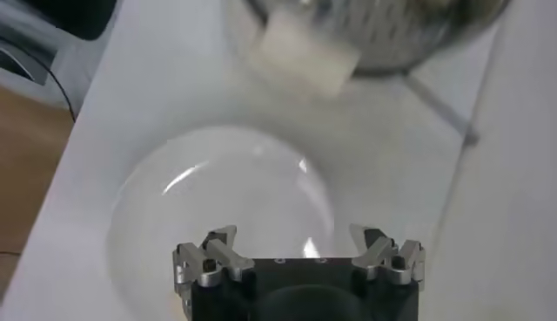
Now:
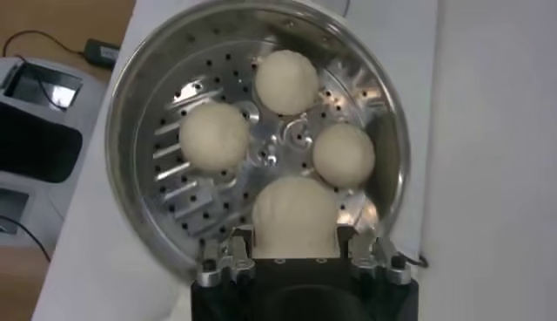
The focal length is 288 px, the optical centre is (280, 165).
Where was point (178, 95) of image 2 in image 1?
out of view
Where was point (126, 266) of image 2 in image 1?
[179, 72]
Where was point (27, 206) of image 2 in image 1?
[56, 59]
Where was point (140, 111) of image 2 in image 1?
out of view
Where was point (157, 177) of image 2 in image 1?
out of view
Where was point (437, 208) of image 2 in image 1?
[496, 92]
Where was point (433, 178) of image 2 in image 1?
[499, 62]
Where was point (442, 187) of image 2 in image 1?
[508, 70]
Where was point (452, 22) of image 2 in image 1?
out of view
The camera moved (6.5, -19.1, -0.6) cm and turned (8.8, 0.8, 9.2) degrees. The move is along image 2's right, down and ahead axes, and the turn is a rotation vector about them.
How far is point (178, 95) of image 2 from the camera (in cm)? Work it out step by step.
In image 1: out of view, so can't triangulate
Depth ≈ 33.1 cm
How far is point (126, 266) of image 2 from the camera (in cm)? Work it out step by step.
In image 1: (179, 72)
Lens distortion: small
With the camera's turn undone = (179, 72) rotated by (-8.8, -0.8, -9.2) degrees = (168, 135)
Shift in y = 135 - 266 = -131 px
Pixels from centre = 135 - 165 = -30 px
Depth = (focal length * move down - pixels from centre * move ahead) / shift = (288 * (-19.1) - (-30) * (-0.6)) / (-131) = (-5500.8 - 18) / (-131) = -5518.8 / (-131) = 42.1 cm
